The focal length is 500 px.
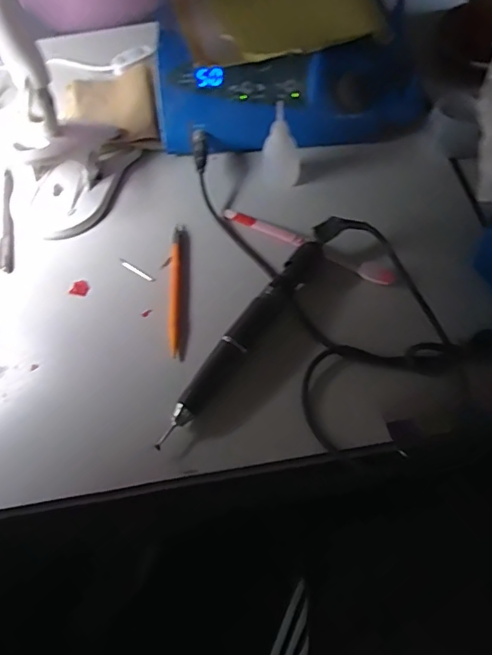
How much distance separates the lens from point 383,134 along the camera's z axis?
19.86 inches

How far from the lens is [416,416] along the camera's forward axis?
0.372 metres

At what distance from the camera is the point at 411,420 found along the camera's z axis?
37.1cm

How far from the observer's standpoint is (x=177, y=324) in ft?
1.389

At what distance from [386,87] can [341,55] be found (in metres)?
0.056

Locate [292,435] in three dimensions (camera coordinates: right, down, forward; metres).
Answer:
(0.035, 0.082, 0.377)

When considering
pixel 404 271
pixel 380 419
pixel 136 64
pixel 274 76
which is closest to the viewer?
pixel 380 419

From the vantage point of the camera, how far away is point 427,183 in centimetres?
48.1

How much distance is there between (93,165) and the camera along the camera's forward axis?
0.482 meters

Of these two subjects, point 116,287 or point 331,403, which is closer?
point 331,403

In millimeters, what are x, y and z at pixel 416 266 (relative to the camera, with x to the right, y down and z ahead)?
(149, -53, 434)

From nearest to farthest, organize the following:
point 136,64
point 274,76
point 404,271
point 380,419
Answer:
point 380,419 < point 404,271 < point 274,76 < point 136,64

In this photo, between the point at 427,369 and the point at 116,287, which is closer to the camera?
the point at 427,369

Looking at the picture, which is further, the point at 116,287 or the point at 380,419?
the point at 116,287

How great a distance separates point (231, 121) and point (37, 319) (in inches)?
10.42

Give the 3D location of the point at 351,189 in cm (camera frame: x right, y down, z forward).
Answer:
(10.4, -13.6, 49.1)

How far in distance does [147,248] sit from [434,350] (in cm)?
26.7

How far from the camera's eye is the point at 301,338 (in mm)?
408

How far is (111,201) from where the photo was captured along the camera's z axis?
0.495 m

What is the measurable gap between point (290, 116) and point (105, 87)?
0.239 metres

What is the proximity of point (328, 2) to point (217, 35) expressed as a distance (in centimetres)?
10.5

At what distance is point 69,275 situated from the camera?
1.503 ft

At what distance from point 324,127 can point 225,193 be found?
0.118 metres
